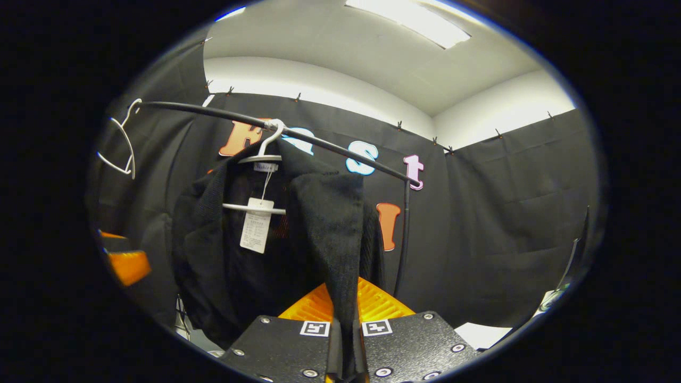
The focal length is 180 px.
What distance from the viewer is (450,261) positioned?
1048 millimetres

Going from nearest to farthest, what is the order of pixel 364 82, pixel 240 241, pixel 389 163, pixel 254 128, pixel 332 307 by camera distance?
pixel 332 307 < pixel 240 241 < pixel 254 128 < pixel 389 163 < pixel 364 82

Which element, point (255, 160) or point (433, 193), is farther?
point (433, 193)

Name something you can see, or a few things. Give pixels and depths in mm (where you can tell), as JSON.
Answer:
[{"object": "strip light", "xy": [409, 21]}, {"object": "black jacket", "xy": [324, 234], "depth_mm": 138}]

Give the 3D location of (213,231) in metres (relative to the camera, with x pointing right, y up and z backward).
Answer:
(-0.213, -0.067, -0.220)

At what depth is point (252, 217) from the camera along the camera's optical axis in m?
0.263

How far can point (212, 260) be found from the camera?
7.90 inches

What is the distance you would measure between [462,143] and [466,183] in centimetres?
106.1

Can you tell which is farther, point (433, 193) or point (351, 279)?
point (433, 193)

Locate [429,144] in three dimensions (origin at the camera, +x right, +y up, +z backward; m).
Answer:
(0.780, 0.510, -1.310)

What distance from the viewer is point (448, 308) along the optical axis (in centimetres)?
84.2

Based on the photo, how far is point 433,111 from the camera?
227.5cm

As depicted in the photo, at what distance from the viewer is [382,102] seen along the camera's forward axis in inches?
79.18

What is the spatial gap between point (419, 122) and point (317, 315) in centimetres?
278.4

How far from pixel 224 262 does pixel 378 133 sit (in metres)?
1.224

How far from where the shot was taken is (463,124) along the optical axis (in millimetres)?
1758

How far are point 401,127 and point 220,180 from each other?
1388 mm

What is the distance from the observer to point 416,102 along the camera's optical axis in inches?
87.00
